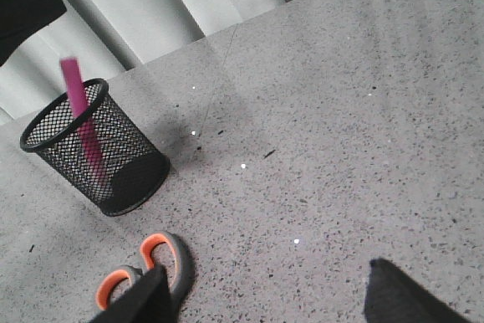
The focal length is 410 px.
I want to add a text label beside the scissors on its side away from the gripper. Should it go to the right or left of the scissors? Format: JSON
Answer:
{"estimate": "left"}
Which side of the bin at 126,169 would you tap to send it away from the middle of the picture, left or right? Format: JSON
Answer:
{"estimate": "right"}
